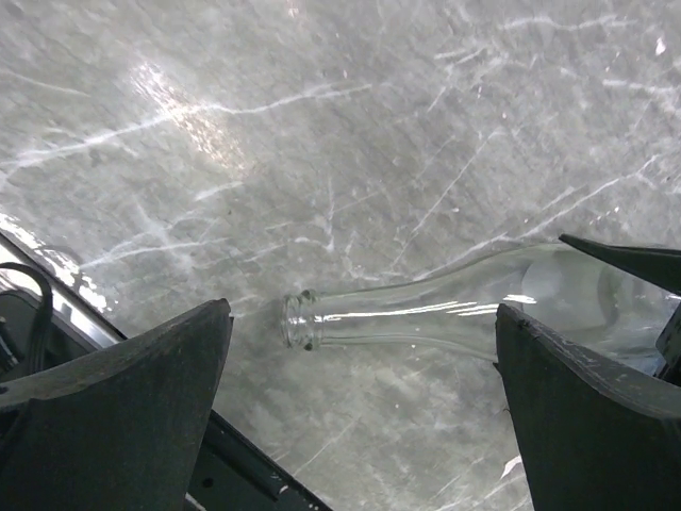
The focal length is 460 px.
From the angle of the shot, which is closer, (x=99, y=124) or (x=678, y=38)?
(x=99, y=124)

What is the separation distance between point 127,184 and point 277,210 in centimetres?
8.0

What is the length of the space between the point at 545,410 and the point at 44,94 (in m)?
0.259

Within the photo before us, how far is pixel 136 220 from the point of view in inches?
10.06

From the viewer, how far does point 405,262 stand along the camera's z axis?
30.8 cm

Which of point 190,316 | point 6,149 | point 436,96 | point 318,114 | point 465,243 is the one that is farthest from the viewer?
point 465,243

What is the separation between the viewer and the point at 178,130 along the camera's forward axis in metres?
0.255

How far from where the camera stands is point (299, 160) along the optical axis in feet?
0.908

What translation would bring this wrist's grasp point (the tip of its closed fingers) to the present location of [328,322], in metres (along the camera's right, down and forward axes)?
(-0.014, 0.024, 0.148)

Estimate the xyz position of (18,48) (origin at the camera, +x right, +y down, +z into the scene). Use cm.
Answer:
(-15.1, -9.8, 23.0)

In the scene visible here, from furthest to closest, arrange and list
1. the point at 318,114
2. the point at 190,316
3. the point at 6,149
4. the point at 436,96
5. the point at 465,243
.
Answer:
the point at 465,243 > the point at 436,96 > the point at 318,114 > the point at 6,149 > the point at 190,316

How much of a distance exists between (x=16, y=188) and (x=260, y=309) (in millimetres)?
136

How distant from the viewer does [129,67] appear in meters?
0.244

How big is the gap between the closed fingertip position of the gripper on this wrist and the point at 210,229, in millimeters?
147

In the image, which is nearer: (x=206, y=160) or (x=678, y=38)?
(x=206, y=160)

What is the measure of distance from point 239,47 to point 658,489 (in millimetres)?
266

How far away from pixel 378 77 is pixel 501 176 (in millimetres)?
114

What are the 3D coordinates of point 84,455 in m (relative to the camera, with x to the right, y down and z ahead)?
(-0.043, 0.034, 0.081)

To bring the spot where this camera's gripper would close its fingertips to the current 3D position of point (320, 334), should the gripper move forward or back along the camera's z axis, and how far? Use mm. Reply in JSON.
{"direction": "forward", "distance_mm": 148}

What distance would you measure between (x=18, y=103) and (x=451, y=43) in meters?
0.244

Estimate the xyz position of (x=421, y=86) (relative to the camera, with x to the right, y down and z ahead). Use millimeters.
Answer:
(53, -109, 294)

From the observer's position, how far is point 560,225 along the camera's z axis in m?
0.346

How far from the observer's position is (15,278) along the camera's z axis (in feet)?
0.791

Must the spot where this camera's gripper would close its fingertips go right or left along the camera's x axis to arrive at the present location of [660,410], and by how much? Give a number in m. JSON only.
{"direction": "right", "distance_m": 0.040}

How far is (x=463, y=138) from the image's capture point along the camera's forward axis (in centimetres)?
30.8

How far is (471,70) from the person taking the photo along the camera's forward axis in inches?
11.93

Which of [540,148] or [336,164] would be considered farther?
[540,148]
